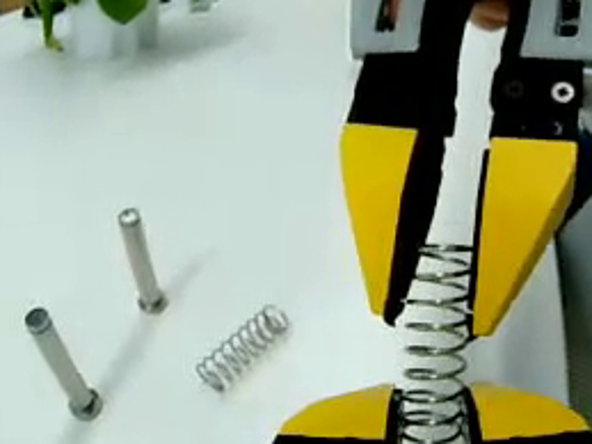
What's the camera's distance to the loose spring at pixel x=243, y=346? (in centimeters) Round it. about 24 centimeters
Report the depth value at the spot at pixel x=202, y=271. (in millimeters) about 290 millimeters
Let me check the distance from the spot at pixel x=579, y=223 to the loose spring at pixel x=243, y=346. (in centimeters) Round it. about 23 centimeters
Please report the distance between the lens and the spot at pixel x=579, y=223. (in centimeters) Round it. about 29 centimeters
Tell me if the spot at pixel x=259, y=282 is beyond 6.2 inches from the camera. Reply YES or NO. YES
